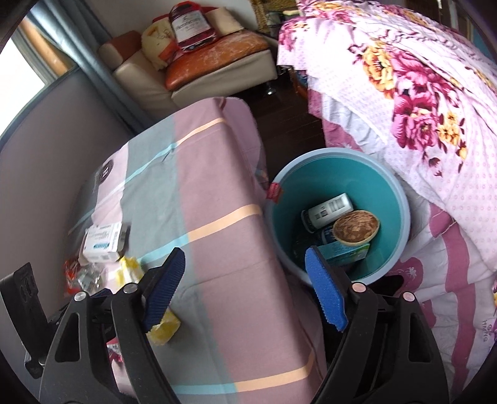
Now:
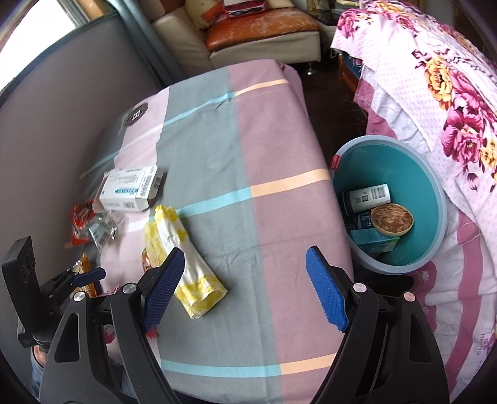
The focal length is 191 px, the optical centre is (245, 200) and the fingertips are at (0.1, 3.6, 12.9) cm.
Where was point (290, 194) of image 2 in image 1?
[220, 234]
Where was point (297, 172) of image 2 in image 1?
[225, 212]
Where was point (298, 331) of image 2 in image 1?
[244, 355]
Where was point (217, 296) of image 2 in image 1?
[174, 327]
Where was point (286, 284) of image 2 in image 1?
[225, 314]
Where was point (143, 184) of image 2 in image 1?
[112, 239]
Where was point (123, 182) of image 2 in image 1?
[98, 238]
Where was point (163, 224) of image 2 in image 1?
[127, 272]
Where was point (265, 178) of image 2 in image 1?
[199, 223]
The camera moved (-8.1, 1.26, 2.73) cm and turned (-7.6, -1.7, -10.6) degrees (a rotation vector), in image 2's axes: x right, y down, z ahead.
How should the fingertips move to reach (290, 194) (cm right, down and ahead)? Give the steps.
In image 1: (220, 234)
Lens distortion: small
With the camera's turn undone = (220, 234) rotated by (7.6, 1.7, 10.6) degrees = (223, 204)
Shift in x = 223 - 290 = -67 px
Pixels from centre = 223 - 245 = -22 px
Depth = (focal length * move right - pixels from centre * move ahead) / shift = (191 * (-8.1) - (-22) * 2.73) / (-67) = (-1547.1 - (-60.06)) / (-67) = -1487.04 / (-67) = 22.2 cm
Right of the camera = (x - centre x) * depth / focal length = (290 - 245) * 22.2 / 191 = 5.2 cm
Down from the camera = (y - centre y) * depth / focal length = (194 - 200) * 22.2 / 191 = -0.7 cm
From the fingertips = (right, down, depth) - fingertips = (5.2, -0.7, 22.2) - (0.1, 3.6, 12.9) = (5.1, -4.3, 9.3) cm
Between the fingers? no
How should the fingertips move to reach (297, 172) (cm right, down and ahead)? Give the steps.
In image 1: (225, 212)
Lens distortion: small
With the camera's turn undone = (225, 212) rotated by (7.6, 1.7, 10.6) degrees = (231, 183)
Shift in x = 231 - 297 = -66 px
Pixels from centre = 231 - 245 = -14 px
Depth = (focal length * move right - pixels from centre * move ahead) / shift = (191 * (-8.1) - (-14) * 2.73) / (-66) = (-1547.1 - (-38.22)) / (-66) = -1508.88 / (-66) = 22.9 cm
Right of the camera ~ 6.3 cm
Down from the camera ~ -3.5 cm
From the fingertips = (right, down, depth) - fingertips = (6.3, -3.5, 22.9) - (0.1, 3.6, 12.9) = (6.2, -7.1, 10.0) cm
Between the fingers? no
